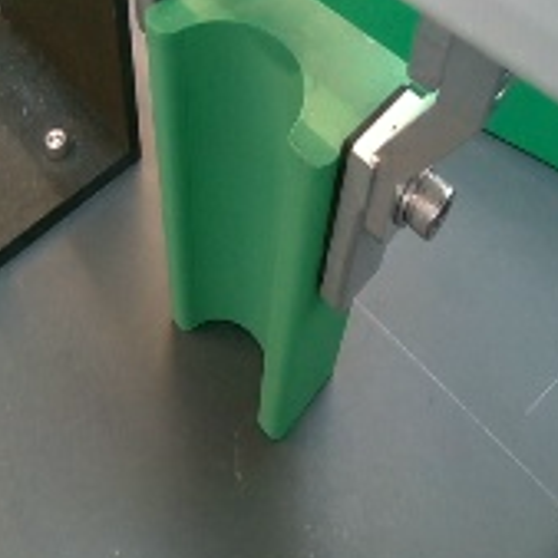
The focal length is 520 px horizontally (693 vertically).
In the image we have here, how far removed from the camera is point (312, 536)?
0.561 feet

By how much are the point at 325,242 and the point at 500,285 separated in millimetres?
137

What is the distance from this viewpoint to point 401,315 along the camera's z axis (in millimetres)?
220

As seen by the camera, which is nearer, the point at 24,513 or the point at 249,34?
the point at 249,34

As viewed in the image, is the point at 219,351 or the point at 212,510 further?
the point at 219,351

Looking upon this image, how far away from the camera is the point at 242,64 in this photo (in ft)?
0.444

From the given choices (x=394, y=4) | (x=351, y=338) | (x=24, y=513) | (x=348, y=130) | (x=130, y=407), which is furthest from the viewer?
(x=394, y=4)

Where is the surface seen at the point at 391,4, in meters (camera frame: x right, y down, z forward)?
(0.057, -0.106, 0.274)

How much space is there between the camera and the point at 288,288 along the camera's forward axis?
0.439ft

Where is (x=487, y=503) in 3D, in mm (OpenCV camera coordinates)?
(71, 58, 185)

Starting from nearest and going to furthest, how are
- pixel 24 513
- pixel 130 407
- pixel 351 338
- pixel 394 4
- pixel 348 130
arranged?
pixel 348 130 < pixel 24 513 < pixel 130 407 < pixel 351 338 < pixel 394 4

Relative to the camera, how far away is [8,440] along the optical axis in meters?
0.171

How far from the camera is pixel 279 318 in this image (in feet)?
0.472

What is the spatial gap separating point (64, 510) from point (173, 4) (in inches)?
4.82

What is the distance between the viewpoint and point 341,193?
0.378ft

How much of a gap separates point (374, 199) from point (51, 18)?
195mm

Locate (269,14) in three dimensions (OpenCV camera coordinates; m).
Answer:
(-0.003, -0.050, 0.131)

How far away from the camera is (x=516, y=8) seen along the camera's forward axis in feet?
0.214

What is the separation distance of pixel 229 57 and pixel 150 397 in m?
0.098

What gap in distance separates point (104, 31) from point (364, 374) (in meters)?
0.148

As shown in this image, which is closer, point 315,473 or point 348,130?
point 348,130

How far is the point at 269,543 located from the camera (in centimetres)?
16.8

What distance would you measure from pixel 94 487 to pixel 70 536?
14mm
